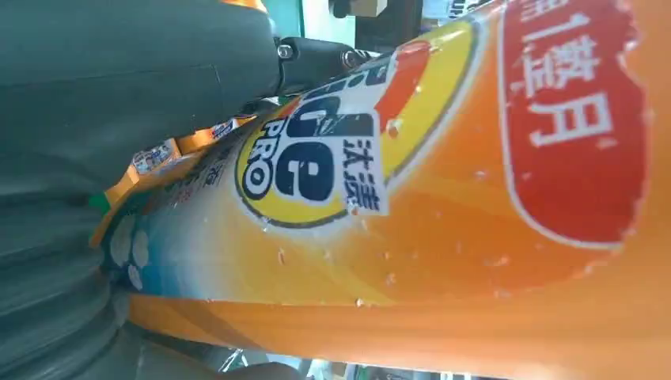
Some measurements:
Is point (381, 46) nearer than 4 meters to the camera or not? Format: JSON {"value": true}
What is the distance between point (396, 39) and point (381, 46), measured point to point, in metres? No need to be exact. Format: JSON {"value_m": 0.1}
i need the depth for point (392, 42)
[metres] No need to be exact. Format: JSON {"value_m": 1.8}
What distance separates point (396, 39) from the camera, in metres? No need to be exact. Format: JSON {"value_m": 1.8}
